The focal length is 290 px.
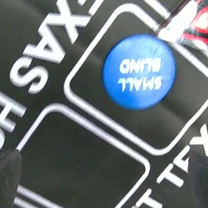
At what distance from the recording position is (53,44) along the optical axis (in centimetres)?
18.1

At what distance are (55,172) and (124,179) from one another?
5.3 centimetres

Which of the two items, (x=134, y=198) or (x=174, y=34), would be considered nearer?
(x=174, y=34)

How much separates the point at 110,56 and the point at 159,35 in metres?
0.04

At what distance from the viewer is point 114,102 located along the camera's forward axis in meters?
0.20

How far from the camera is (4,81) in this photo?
0.601ft

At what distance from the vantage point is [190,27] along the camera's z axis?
186 mm

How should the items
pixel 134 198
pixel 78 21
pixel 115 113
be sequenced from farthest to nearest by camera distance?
pixel 134 198 → pixel 115 113 → pixel 78 21

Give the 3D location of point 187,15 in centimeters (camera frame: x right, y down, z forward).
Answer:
(5.3, -5.5, 18.4)

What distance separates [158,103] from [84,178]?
7.8 cm

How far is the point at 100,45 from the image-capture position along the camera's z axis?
0.609 ft

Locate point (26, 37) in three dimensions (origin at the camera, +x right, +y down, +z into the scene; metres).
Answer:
(-0.047, -0.040, 0.177)

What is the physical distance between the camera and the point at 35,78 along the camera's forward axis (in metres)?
0.19

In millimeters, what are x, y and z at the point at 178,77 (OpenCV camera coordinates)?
(52, -18, 200)

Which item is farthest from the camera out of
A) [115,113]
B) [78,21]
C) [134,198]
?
[134,198]

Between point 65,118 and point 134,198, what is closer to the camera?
point 65,118

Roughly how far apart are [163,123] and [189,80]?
3.6 centimetres

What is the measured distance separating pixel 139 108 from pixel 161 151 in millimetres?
41

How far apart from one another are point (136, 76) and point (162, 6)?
4.6 cm

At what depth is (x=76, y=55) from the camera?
0.18 meters

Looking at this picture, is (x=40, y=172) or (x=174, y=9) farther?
(x=40, y=172)

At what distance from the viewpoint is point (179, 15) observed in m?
0.18

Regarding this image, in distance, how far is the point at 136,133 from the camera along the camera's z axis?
0.21 metres
